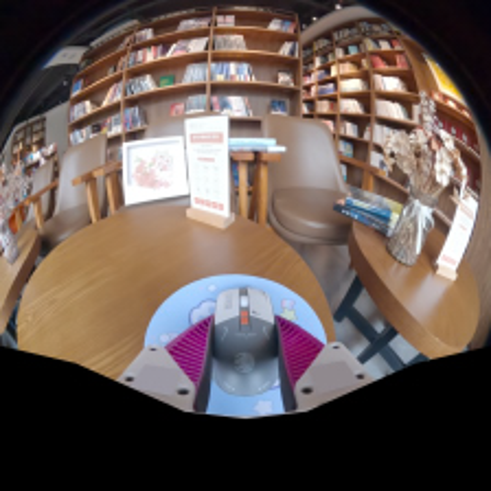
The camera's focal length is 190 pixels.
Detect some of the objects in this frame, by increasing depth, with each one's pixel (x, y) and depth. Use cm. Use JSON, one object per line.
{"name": "blue round mouse pad", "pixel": [191, 303], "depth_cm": 22.3}
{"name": "white sign with wooden base", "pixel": [207, 139], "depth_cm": 30.5}
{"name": "blue book", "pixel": [384, 213], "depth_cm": 39.8}
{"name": "white picture frame", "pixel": [152, 169], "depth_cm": 71.3}
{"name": "brown leather chair", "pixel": [305, 185], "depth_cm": 96.3}

